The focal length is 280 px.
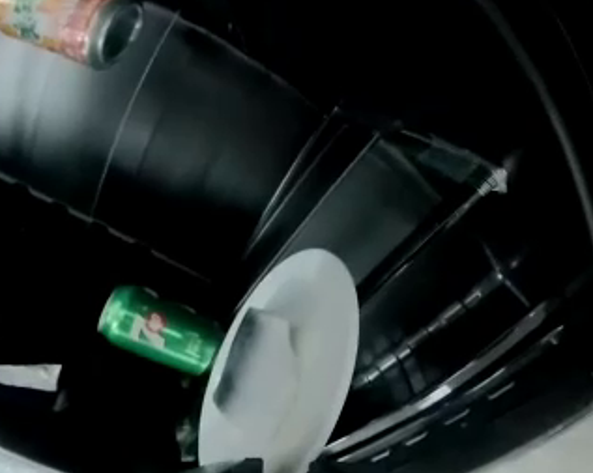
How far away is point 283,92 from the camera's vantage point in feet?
1.024

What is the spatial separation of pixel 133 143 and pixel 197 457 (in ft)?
1.117

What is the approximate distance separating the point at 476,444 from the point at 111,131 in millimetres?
490

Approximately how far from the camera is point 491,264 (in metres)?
0.259

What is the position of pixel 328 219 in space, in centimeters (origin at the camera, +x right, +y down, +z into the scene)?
(2.6, -1.4, 23.8)

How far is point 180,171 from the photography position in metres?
0.333

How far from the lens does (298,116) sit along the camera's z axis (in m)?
0.328

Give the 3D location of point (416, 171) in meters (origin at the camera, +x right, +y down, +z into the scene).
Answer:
(0.090, -0.053, 0.217)

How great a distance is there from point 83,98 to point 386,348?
44.9 centimetres

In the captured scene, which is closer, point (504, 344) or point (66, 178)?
point (504, 344)

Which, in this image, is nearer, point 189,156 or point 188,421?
point 188,421

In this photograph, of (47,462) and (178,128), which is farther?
(178,128)

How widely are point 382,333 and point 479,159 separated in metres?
0.241

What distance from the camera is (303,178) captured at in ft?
1.069

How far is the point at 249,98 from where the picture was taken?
310 millimetres

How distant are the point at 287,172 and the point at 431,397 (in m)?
0.286

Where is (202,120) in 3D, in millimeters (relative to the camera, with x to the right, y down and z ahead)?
(-100, -132, 313)

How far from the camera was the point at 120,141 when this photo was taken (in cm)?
30.4

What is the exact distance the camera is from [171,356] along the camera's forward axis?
22.5cm

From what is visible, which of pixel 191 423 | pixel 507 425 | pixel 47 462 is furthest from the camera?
pixel 191 423

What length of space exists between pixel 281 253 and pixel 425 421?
0.195m

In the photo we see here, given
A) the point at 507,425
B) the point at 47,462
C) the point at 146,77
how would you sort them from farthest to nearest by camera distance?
the point at 146,77 → the point at 507,425 → the point at 47,462

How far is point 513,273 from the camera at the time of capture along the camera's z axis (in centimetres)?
24.7
